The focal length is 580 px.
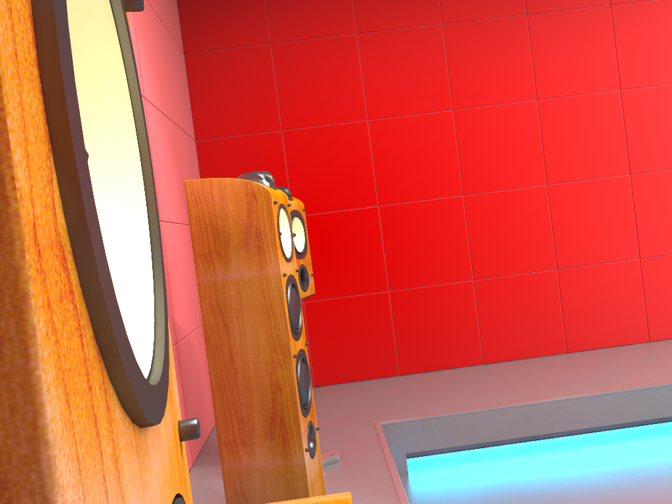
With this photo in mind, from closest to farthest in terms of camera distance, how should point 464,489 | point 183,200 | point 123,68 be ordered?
point 123,68
point 464,489
point 183,200

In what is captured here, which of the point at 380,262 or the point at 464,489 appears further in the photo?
the point at 380,262

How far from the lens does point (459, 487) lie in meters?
2.43

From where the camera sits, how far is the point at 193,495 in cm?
207

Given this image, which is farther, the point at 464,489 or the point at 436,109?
the point at 436,109

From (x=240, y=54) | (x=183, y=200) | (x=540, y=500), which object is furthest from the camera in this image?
(x=240, y=54)

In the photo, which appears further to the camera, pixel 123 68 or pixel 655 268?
pixel 655 268

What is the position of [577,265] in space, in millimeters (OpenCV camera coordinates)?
(1424, 79, 3428)

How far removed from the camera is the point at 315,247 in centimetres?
337

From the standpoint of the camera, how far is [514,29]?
3390 mm

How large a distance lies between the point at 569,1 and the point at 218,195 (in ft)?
9.32

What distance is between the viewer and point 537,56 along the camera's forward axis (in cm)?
340

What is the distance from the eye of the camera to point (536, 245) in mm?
3416

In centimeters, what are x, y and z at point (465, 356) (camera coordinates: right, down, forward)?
(76, 61, 341)

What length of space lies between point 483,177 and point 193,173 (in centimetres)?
165

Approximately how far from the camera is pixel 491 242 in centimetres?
341

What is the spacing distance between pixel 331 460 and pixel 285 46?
2295 millimetres

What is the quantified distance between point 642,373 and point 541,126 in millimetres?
1471

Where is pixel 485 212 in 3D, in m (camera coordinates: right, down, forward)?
(0.87, -0.23, 3.40)

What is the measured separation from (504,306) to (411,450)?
1186mm

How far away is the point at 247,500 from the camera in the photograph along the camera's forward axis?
154 centimetres

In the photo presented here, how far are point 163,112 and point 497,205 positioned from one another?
6.32ft

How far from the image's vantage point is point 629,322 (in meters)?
3.44
